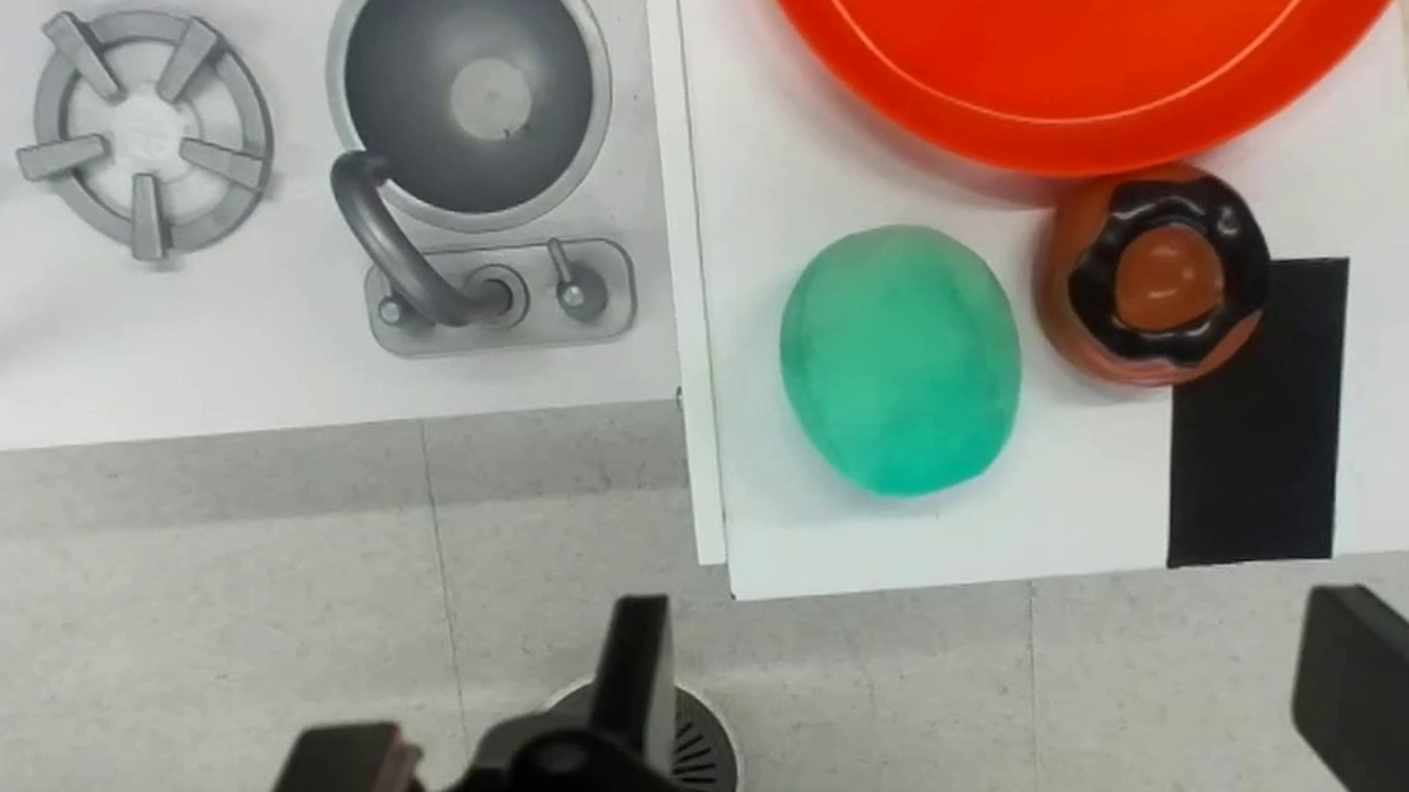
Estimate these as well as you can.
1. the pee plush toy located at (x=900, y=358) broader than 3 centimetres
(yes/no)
yes
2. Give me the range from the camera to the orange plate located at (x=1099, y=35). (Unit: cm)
Its depth is about 30.9 centimetres.
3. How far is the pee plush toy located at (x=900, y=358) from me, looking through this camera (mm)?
I'd say 279 millimetres.
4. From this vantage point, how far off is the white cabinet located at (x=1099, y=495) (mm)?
Close to 343 millimetres.
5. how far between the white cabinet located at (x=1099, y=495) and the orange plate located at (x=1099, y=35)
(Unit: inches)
5.0 inches or so.
